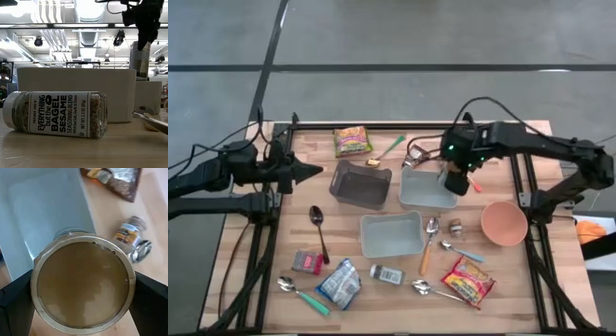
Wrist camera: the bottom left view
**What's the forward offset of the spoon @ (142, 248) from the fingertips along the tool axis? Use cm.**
around 16.7 centimetres

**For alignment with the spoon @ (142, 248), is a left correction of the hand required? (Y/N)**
N

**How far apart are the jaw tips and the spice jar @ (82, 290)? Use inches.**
around 1.0 inches

